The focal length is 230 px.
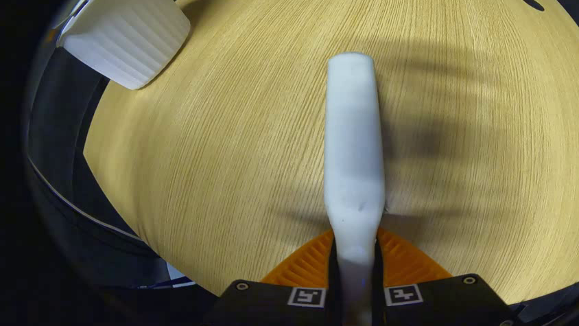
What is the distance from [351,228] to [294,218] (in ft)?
0.21

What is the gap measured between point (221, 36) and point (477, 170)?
32.8 centimetres

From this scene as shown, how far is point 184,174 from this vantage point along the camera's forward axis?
0.21 meters

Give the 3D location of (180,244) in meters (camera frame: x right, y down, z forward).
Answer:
(-0.128, 0.104, 0.208)

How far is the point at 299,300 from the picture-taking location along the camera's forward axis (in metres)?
0.07

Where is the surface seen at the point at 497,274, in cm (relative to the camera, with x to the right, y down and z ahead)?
(15.1, 11.5, 9.2)

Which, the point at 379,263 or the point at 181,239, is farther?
the point at 181,239

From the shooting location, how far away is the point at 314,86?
0.568 feet

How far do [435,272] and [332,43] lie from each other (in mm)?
214

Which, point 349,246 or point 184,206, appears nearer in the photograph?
point 349,246

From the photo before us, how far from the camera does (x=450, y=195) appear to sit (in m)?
0.12

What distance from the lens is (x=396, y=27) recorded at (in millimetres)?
154

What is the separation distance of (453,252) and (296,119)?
170mm

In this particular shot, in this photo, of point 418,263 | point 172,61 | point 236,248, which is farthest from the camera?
point 172,61

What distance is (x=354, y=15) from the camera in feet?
0.57

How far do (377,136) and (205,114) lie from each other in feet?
0.58

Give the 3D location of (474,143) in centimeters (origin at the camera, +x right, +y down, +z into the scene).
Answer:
(13.3, -1.2, 11.8)

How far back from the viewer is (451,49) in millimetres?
132

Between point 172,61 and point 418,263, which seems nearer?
point 418,263

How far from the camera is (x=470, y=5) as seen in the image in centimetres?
12.2

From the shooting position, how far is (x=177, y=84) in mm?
251

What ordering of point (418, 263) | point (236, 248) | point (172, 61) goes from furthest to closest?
point (172, 61), point (236, 248), point (418, 263)
